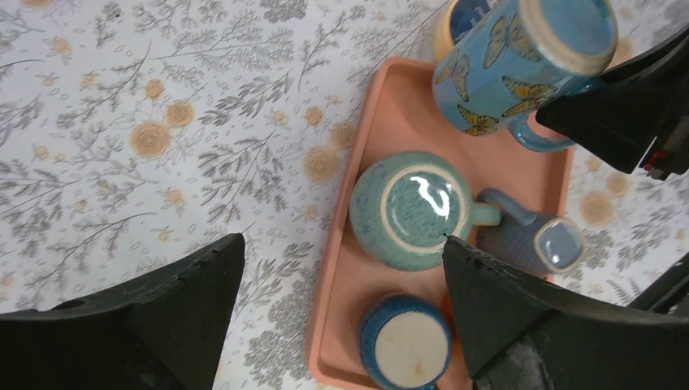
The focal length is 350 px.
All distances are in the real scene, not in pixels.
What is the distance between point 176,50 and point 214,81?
5.4 cm

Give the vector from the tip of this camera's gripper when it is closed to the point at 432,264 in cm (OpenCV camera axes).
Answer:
(7.4, 3.6, 13.9)

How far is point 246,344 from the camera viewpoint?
1.166ft

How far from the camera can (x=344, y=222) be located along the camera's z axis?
34.5 centimetres

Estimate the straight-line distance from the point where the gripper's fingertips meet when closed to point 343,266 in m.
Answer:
0.214

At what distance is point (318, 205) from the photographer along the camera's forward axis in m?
0.377

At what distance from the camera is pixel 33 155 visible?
0.354 meters

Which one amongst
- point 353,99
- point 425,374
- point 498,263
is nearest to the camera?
point 498,263

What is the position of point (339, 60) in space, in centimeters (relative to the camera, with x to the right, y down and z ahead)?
(-0.8, -15.7, 39.6)

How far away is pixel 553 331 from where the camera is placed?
69 millimetres

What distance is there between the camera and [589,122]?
24.8 centimetres

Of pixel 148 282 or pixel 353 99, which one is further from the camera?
pixel 353 99

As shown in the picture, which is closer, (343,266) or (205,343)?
(205,343)

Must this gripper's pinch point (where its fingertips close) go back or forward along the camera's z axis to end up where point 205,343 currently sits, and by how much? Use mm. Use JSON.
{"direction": "back", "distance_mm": 40}

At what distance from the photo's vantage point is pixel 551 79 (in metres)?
0.229

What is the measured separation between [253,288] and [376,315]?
5.35 inches

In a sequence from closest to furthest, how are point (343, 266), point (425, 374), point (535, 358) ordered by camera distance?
1. point (535, 358)
2. point (425, 374)
3. point (343, 266)

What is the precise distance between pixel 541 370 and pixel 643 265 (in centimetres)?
45.7

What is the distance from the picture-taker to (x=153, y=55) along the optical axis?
14.81 inches

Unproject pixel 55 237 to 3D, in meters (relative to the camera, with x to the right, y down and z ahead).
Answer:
(-0.293, 0.039, 0.348)

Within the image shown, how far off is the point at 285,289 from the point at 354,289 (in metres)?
0.073

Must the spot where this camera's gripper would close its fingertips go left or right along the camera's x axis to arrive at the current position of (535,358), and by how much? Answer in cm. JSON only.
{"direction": "right", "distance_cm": 4.3}

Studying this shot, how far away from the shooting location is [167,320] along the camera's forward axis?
8.6 cm

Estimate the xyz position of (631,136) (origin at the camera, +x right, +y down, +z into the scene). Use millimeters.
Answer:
(192, -42, 232)

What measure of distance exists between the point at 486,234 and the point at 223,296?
11.60 inches

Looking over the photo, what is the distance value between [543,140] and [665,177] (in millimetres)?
85

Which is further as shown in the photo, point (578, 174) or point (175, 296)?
point (578, 174)
